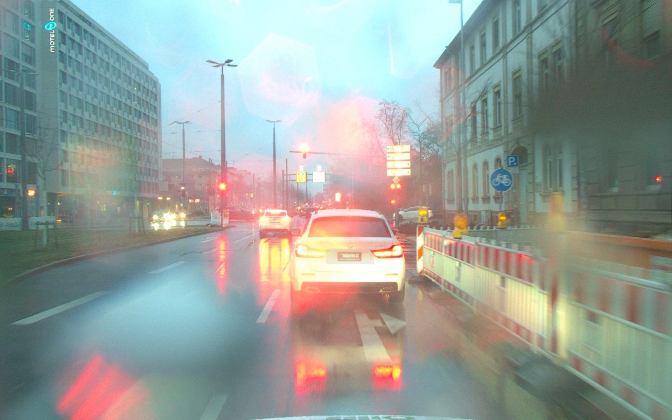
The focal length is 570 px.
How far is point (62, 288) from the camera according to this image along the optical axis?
10.4 metres

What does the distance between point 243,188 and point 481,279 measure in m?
68.4

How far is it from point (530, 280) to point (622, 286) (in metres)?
1.22

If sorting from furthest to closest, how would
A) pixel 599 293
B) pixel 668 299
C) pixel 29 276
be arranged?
pixel 29 276 > pixel 599 293 > pixel 668 299

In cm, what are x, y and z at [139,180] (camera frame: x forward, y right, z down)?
(3110, -1112, -140)

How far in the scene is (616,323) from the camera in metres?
4.26

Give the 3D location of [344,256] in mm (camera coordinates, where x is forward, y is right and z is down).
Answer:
(7995, 41, 673)

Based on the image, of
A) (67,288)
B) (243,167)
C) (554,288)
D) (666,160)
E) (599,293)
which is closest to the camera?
(599,293)

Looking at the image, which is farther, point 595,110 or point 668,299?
point 595,110

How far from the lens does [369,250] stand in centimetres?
802

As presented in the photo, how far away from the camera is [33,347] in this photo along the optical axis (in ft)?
20.8

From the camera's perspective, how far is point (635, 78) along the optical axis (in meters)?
17.5

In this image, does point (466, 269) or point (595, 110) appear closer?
point (466, 269)

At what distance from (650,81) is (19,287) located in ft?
56.0

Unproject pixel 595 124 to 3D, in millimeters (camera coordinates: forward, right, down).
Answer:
(19841, 8927, -2740)

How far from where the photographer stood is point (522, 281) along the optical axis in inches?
244

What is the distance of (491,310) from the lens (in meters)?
7.24

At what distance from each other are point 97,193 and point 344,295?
1669 inches

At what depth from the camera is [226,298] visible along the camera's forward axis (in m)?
9.47

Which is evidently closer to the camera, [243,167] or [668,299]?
[668,299]

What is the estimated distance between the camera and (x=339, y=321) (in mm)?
7911

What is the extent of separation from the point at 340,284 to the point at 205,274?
5779mm

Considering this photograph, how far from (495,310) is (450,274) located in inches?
103
